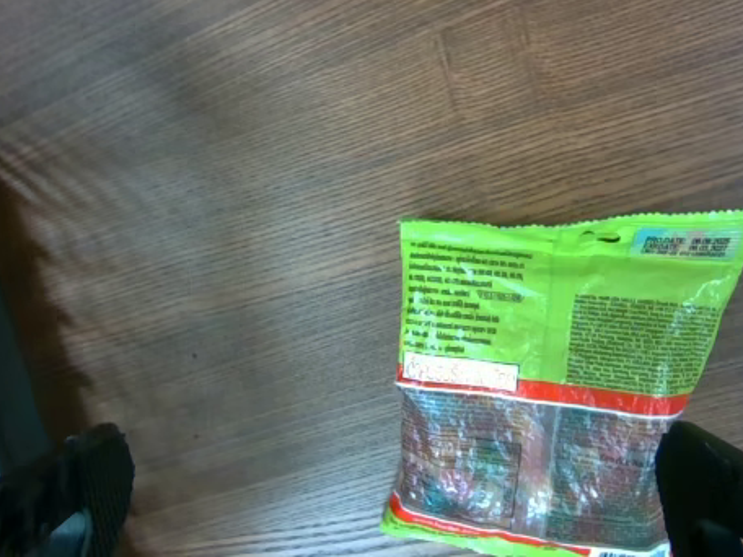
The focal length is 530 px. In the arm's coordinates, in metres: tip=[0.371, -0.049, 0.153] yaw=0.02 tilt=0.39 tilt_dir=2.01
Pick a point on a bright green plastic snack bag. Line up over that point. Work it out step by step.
Bright green plastic snack bag: pixel (564, 315)
Spot straight below the gripper: (446, 311)
Gap right in the image ≈ 0.050 m
Gap up in the image ≈ 0.001 m
Image right, in the arm's axes = (cos(yaw), sin(yaw)) = (cos(0.02), sin(0.02)) = (1.000, 0.020)
Image up, in the arm's axes = (-sin(yaw), cos(yaw)) = (-0.020, 1.000)
Move = gap right × image right + gap up × image up = 0.050 × (1.000, 0.020) + 0.001 × (-0.020, 1.000) = (0.050, 0.002) m
New position = tip + move = (0.371, -0.049) + (0.050, 0.002) = (0.421, -0.047) m
Length of the move = √(0.050² + 0.002²) = 0.050 m
Lined up before the move (within 0.02 m)? 0.050 ≥ 0.02, so no
